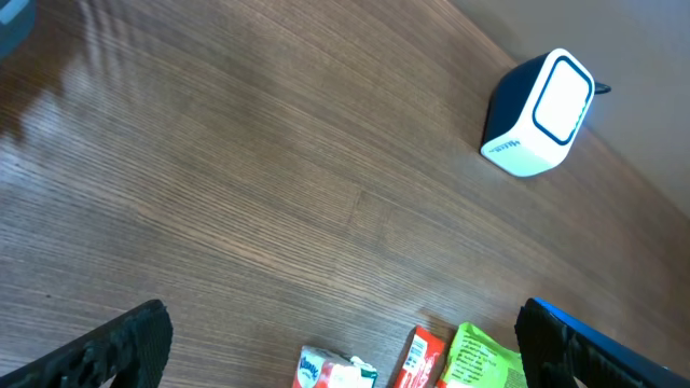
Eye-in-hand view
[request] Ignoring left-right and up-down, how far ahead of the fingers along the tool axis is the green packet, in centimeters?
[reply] ~16.3 cm
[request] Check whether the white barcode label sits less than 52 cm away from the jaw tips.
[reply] yes
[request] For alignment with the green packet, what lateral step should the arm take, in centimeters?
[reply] 13.5 cm to the right
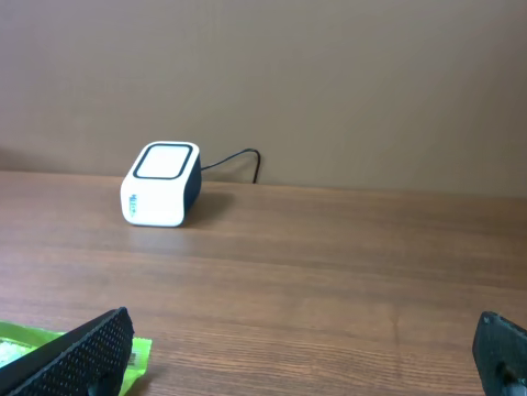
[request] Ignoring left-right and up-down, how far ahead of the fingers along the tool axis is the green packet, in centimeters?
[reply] ~13.5 cm
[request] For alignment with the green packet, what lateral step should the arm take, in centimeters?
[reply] 23.4 cm to the left
